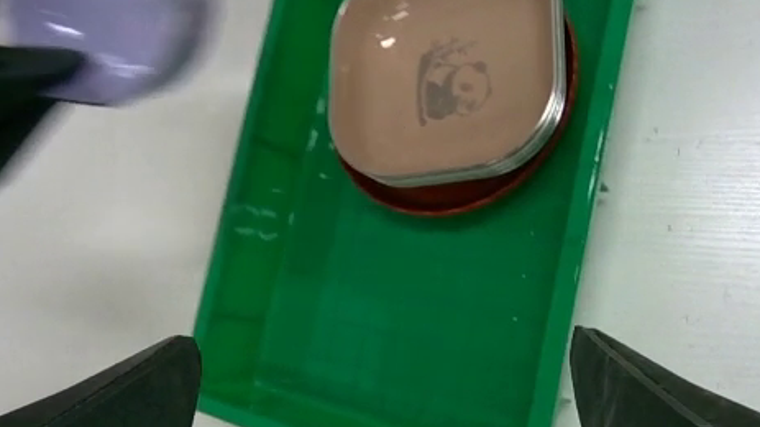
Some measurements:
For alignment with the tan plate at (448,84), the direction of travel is right.
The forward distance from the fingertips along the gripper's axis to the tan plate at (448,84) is 27.0 cm.
